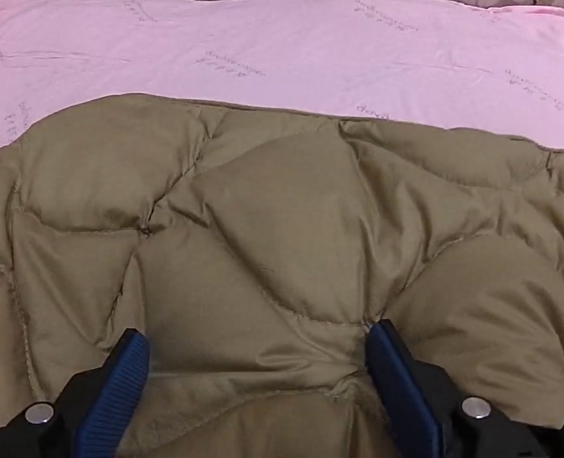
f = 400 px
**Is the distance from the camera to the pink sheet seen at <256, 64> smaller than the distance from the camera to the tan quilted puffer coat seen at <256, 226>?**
No

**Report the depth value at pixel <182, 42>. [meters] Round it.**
0.44 meters

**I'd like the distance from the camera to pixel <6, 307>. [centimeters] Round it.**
10 centimeters

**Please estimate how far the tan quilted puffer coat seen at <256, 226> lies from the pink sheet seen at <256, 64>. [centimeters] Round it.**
32 centimeters

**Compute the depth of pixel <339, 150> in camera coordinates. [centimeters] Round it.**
16 centimeters

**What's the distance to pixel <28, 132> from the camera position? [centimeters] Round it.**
15 centimeters

